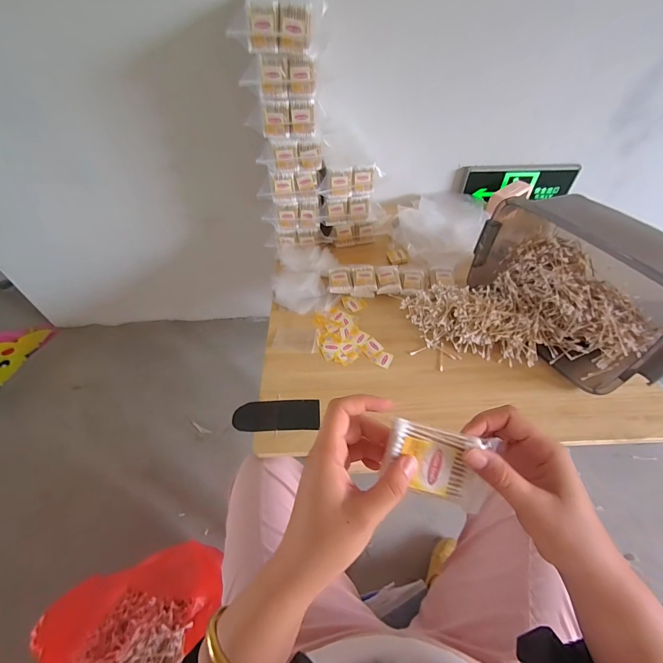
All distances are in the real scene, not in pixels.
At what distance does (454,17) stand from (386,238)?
553mm

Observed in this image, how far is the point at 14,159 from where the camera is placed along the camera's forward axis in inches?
44.76

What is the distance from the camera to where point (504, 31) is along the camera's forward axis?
0.906 meters

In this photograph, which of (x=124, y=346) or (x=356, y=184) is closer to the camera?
(x=356, y=184)

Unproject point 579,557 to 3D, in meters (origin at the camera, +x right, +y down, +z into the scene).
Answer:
(0.171, 0.156, 0.240)

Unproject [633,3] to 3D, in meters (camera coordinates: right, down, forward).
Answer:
(0.716, -0.780, 0.826)

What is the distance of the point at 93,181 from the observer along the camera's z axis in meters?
1.322

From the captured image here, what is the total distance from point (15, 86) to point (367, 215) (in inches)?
47.74

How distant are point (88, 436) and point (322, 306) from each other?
36.30 inches

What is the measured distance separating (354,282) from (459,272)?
27.0cm

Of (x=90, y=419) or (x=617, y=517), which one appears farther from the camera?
(x=90, y=419)

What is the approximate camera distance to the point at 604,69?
0.929 metres

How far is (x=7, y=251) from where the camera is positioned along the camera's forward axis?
1.205m

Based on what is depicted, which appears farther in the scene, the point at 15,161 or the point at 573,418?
the point at 15,161

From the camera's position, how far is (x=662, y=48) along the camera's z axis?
851mm

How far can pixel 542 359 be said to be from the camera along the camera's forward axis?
0.708 meters

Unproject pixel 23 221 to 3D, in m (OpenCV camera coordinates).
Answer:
(-1.069, -0.381, 1.208)

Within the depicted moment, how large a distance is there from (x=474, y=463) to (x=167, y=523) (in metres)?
1.039

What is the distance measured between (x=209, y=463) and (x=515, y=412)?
1.042m

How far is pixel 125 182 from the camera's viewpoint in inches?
54.08

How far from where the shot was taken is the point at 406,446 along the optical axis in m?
0.278

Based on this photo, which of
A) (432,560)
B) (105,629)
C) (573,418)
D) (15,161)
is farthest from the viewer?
(15,161)

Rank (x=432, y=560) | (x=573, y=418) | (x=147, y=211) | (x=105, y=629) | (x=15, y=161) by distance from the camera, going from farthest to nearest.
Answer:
(x=147, y=211) → (x=15, y=161) → (x=432, y=560) → (x=105, y=629) → (x=573, y=418)
